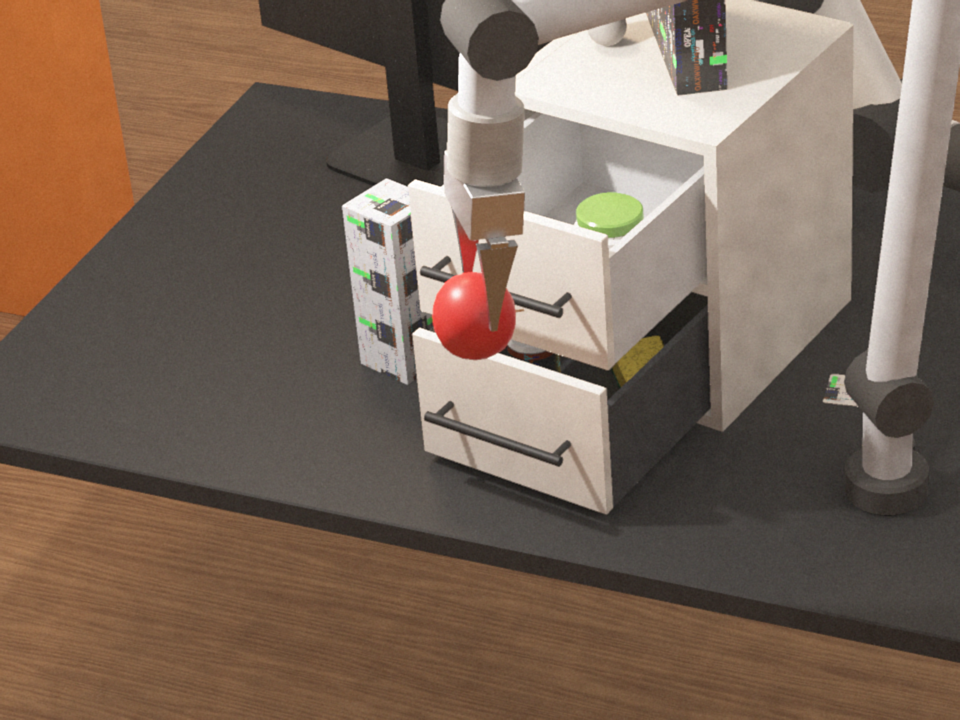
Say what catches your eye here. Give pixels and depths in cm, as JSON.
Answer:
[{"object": "box", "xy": [385, 279], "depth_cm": 279.4}]

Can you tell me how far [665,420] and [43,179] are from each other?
1.76m

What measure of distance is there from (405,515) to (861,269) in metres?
0.67

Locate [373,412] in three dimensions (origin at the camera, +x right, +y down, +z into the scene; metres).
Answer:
(-0.116, 0.057, 2.820)

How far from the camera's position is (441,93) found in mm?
4889

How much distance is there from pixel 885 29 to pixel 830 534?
2556mm

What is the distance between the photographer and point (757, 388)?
2.79 meters

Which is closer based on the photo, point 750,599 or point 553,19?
point 553,19

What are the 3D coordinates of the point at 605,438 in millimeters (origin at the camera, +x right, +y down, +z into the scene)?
(125, 78, 2567)

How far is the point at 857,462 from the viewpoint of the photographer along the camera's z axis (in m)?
2.62

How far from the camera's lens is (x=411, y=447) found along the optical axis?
2.76 meters

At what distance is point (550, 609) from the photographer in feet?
11.85

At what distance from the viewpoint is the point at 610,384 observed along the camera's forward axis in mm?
2802

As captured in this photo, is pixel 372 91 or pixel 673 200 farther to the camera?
pixel 372 91

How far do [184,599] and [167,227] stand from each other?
718mm

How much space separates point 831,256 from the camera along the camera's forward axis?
2.86 metres

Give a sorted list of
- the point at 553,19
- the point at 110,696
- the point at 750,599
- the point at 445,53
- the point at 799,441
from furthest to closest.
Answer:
the point at 110,696, the point at 445,53, the point at 799,441, the point at 750,599, the point at 553,19

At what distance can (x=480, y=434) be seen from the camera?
2611mm
